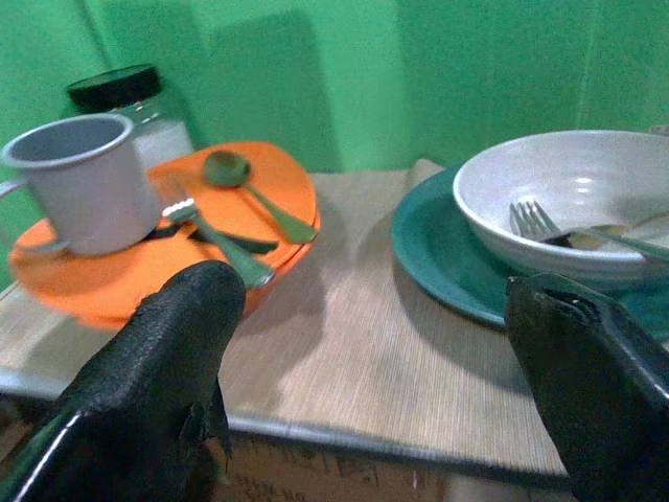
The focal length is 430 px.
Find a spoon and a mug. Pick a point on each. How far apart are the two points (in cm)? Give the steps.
Spoon: at (226, 167), depth ≈ 34.8 cm
Mug: at (77, 162), depth ≈ 24.6 cm
Difference in the image plane ≈ 6.3 cm
Depth difference = 34.8 − 24.6 = 10.2 cm
Total distance = √(difference in the image plane² + depth difference²) = √(6.3² + 10.2²) = 12.0 cm
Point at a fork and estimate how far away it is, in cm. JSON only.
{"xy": [182, 209], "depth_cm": 31.0}
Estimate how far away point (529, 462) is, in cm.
18.4
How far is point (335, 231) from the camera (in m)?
0.36
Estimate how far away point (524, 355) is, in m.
0.09
